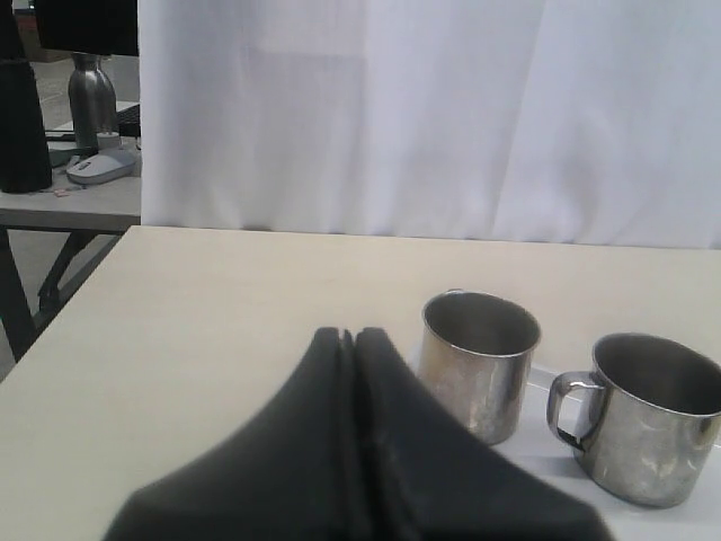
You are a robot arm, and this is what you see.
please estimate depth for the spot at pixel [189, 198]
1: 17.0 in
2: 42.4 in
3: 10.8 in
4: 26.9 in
4
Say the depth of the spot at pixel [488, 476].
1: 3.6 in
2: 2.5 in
2
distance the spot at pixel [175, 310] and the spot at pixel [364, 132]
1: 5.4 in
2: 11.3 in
2
